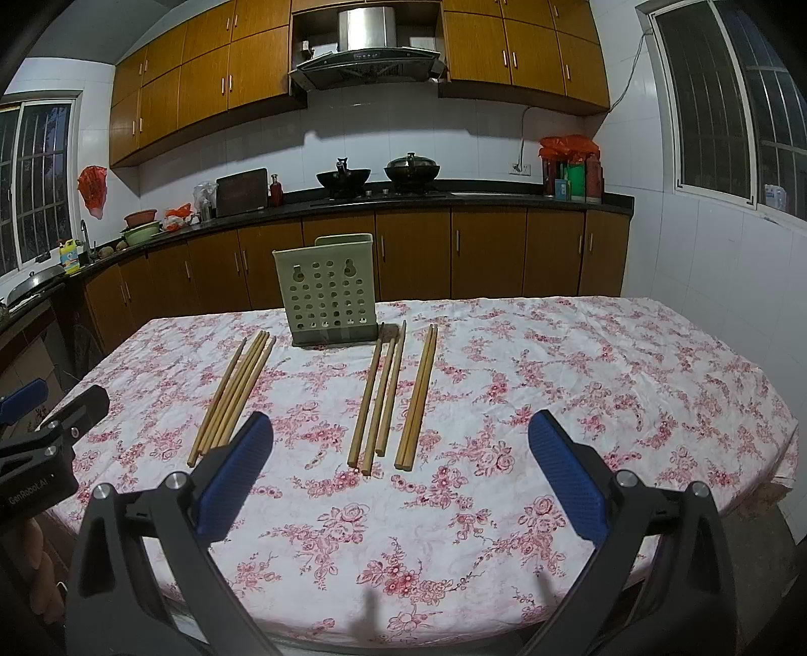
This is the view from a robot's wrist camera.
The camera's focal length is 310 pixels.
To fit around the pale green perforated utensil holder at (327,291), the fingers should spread 129 millimetres.
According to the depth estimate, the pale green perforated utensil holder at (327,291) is 408 millimetres from the camera.
